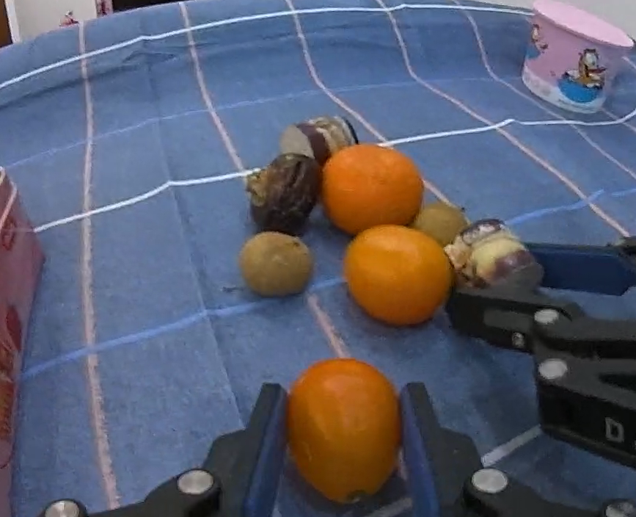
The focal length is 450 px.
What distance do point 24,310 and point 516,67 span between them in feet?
1.505

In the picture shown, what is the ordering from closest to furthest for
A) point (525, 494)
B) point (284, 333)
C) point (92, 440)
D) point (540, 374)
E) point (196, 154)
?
point (525, 494), point (540, 374), point (92, 440), point (284, 333), point (196, 154)

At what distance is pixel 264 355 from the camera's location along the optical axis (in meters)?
0.155

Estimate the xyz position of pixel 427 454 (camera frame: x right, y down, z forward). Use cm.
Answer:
(2.2, 4.0, 8.5)

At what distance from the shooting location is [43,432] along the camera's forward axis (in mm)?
127

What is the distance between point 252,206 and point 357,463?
0.125 meters

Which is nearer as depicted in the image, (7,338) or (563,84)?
(7,338)

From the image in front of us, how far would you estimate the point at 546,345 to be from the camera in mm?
108

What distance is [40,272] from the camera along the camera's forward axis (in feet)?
0.602

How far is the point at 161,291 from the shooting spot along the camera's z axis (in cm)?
17.6

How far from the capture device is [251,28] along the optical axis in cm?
33.2

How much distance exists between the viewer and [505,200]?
0.744 feet

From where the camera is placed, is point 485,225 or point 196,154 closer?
point 485,225

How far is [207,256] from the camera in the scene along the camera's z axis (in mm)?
191

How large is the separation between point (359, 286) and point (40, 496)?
13.4cm

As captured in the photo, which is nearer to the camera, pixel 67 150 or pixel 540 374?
pixel 540 374

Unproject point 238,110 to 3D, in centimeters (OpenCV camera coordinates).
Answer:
(-5.6, -10.4, 30.1)

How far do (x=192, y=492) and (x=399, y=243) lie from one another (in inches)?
4.39

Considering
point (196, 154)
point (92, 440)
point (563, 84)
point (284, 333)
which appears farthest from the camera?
point (563, 84)

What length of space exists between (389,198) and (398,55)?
9.56 inches

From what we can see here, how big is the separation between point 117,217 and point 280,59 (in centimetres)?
20.2

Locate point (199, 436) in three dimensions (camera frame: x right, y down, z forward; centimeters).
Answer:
(-3.8, 5.5, 13.0)

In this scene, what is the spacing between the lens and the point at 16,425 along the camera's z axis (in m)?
0.128
